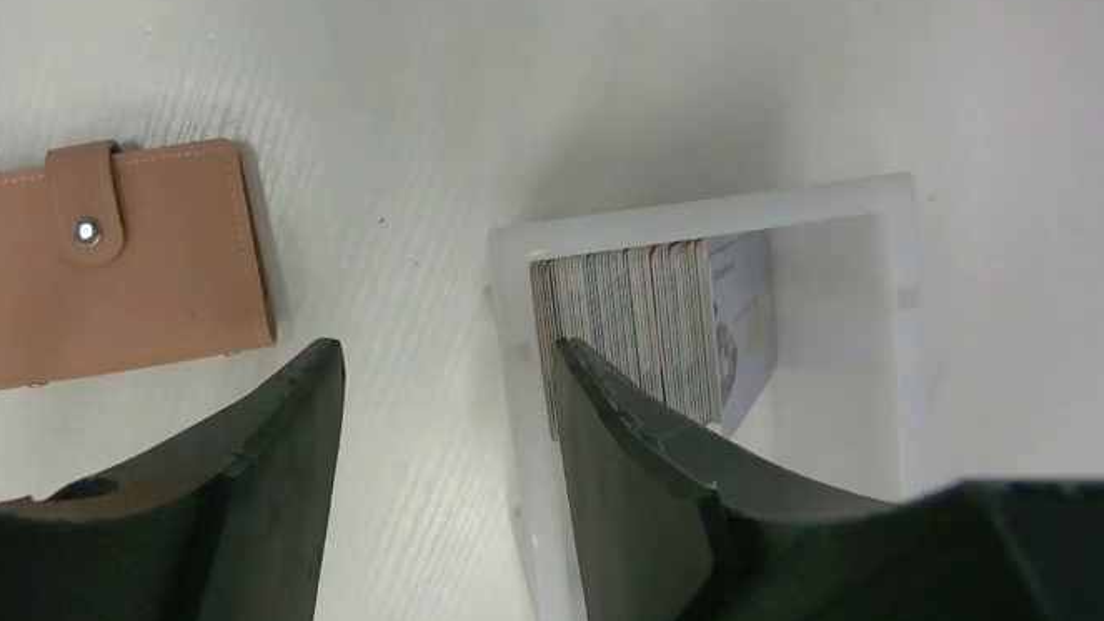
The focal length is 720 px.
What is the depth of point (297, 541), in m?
0.105
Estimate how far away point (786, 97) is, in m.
0.270
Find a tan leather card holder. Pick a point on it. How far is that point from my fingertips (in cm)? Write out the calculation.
Where the fingertips would meet: at (446, 352), depth: about 15.0 cm
Tan leather card holder: at (97, 247), depth: about 24.5 cm
Forward = object depth - fingertip depth = 24.5 - 15.0 = 9.5 cm
Right of the fingertips: about -12.0 cm
Down from the fingertips: about -2.5 cm
Straight-line distance = sqrt(forward^2 + right^2 + down^2) = sqrt(9.5^2 + (-12.0)^2 + (-2.5)^2) = 15.5 cm
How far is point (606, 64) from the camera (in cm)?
26.6
